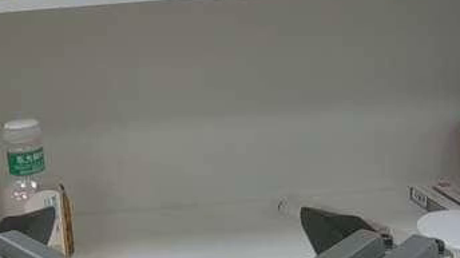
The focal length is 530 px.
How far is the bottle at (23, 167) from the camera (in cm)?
57.4
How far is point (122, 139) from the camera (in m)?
0.798
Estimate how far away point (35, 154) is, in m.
0.582
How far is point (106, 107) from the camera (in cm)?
78.7
